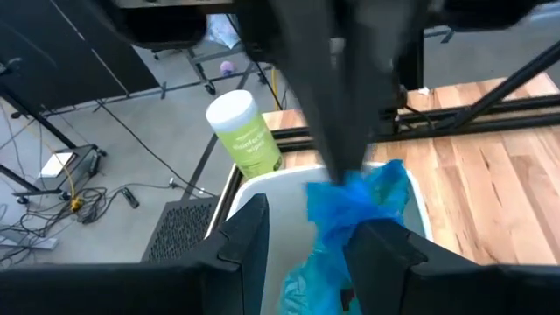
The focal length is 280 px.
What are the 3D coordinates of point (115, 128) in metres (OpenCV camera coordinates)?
(-1.886, -0.366, 3.170)

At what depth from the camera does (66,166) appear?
254.0 cm

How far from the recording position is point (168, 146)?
8.259ft

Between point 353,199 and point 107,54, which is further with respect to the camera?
point 107,54

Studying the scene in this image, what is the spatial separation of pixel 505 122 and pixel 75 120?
4487 mm

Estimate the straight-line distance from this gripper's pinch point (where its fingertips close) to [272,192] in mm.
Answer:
244

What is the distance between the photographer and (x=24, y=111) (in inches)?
92.38

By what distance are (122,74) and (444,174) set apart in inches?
140.73

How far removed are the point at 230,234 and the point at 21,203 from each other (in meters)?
3.439

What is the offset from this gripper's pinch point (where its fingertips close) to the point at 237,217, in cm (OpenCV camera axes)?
(-2.3, -0.2, -2.7)

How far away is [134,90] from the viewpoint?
11.085ft

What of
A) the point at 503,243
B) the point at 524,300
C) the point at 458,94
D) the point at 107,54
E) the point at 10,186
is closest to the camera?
the point at 524,300

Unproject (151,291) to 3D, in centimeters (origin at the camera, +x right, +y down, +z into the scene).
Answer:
(-1.6, 1.6, 3.4)

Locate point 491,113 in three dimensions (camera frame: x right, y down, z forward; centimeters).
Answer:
(45.7, -10.4, 61.3)

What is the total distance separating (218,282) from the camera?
0.043 metres

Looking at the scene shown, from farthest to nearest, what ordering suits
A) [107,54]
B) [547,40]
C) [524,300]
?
[107,54], [547,40], [524,300]

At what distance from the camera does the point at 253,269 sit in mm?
71

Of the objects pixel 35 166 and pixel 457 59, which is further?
pixel 35 166

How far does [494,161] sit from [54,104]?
4669mm

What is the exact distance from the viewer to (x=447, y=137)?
2.046 feet

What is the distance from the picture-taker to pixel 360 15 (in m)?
0.088

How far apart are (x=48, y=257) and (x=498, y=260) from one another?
2.602 meters

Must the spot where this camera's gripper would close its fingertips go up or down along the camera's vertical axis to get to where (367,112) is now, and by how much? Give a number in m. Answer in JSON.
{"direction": "up", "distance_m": 0.034}

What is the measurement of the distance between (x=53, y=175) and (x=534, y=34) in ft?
13.162

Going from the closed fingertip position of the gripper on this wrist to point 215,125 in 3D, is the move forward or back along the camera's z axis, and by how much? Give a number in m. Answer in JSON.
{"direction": "forward", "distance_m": 0.474}

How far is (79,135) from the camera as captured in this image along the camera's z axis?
330.8 centimetres

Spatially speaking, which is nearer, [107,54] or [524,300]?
[524,300]
